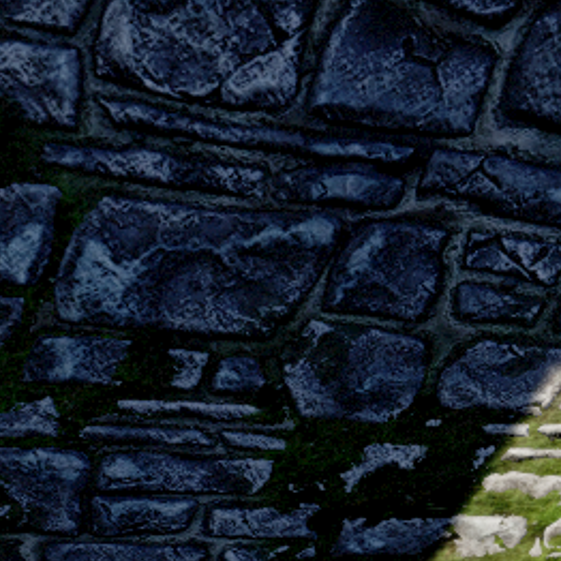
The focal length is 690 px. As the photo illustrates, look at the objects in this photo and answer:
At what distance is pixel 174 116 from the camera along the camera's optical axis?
2.67 metres

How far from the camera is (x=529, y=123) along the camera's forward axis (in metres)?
3.12

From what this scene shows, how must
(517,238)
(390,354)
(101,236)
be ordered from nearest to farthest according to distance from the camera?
1. (101,236)
2. (517,238)
3. (390,354)

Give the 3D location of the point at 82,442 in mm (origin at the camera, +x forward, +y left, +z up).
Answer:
(3843, 1090, -842)

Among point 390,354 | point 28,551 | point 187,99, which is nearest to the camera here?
point 187,99

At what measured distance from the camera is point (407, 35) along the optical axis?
2690 mm

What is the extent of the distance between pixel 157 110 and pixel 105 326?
1188 mm

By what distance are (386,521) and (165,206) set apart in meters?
2.88

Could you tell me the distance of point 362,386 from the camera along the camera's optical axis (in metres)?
4.04

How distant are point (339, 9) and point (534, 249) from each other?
66.4 inches

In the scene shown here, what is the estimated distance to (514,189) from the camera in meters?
3.36

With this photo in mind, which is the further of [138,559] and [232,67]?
[138,559]

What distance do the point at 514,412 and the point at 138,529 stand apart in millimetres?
2306

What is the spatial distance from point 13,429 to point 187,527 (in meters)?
1.38

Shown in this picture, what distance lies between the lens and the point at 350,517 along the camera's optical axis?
4838 millimetres

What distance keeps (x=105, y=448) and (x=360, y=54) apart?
252 centimetres

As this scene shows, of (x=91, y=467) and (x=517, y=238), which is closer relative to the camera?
(x=517, y=238)

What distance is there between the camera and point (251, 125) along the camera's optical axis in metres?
2.79

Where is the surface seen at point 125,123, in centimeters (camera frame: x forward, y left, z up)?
(264, 62, 63)

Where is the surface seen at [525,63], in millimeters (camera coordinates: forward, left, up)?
(2911, -991, 912)

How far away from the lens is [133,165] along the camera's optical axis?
9.11ft

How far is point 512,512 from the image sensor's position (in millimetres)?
5184

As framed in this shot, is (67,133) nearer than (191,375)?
Yes
